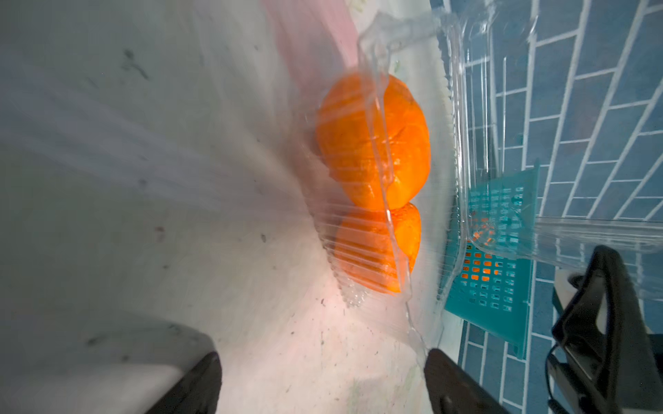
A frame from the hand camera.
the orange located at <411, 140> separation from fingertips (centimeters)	9
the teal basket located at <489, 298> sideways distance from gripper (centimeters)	right 23
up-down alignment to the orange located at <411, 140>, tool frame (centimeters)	up 7
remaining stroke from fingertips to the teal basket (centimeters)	18
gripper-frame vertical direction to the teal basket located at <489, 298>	down
